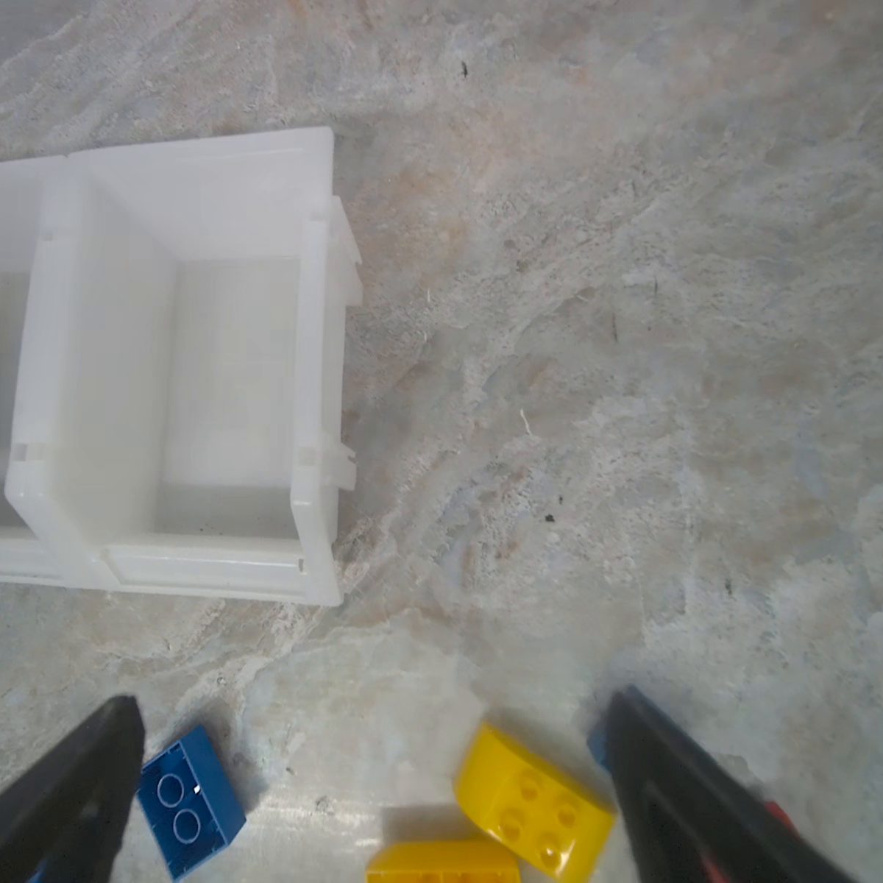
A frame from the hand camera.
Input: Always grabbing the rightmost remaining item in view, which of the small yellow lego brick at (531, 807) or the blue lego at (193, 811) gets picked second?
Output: the blue lego
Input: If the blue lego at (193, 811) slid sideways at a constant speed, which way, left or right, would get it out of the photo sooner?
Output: left
